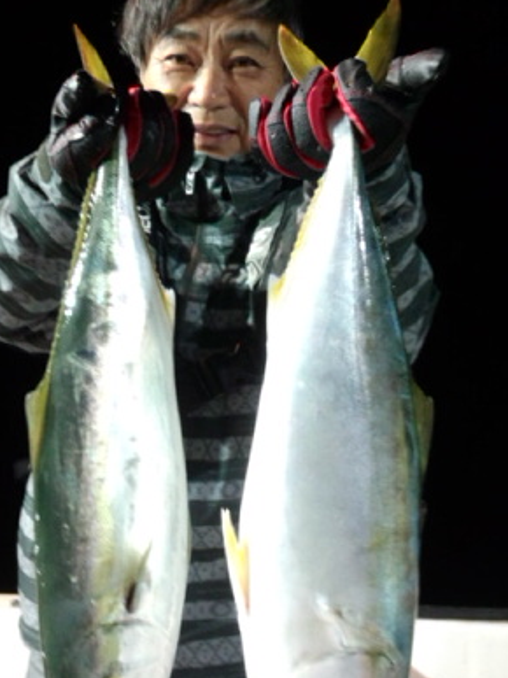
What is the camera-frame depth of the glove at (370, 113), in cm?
64.0
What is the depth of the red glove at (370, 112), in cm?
64.0
